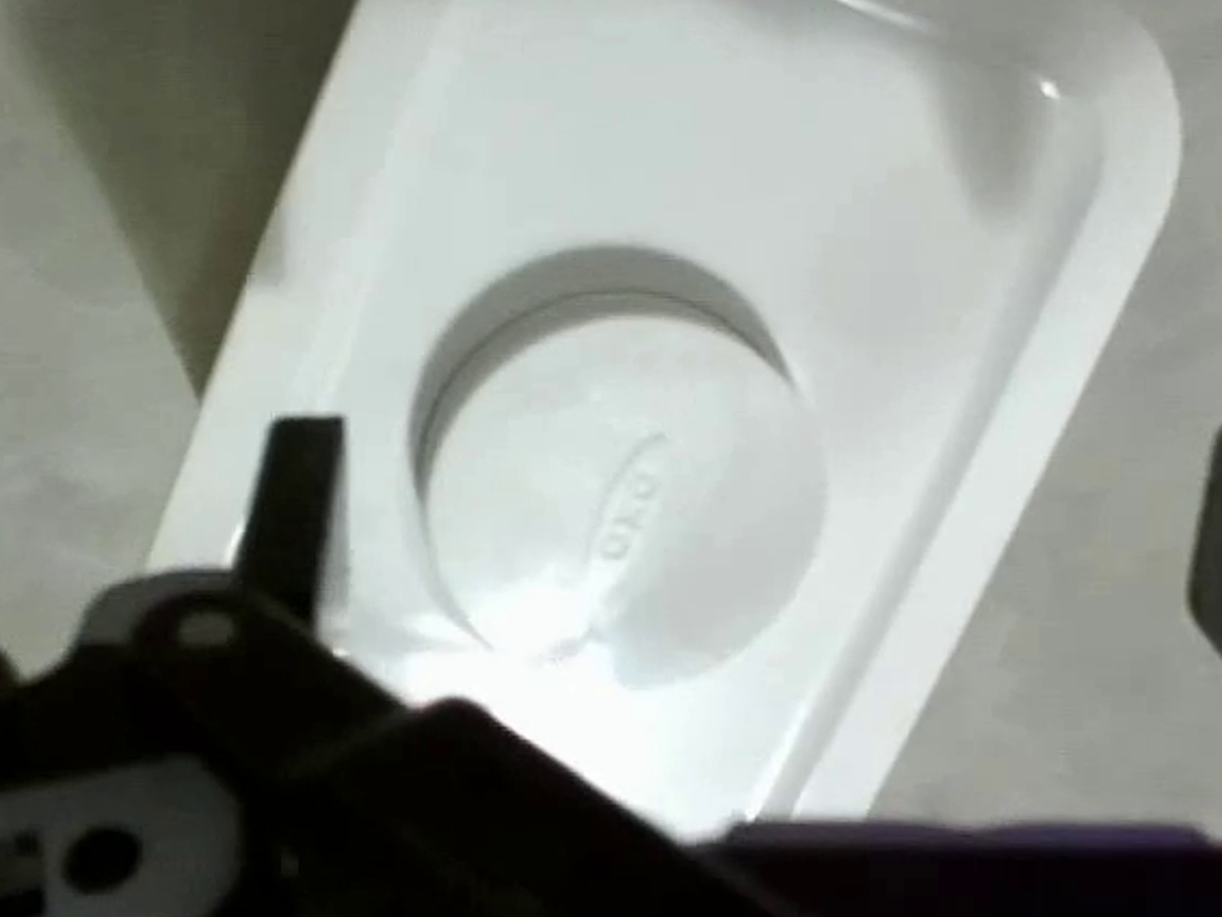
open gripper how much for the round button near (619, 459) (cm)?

5.3 cm

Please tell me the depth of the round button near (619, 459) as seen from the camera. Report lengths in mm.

200 mm

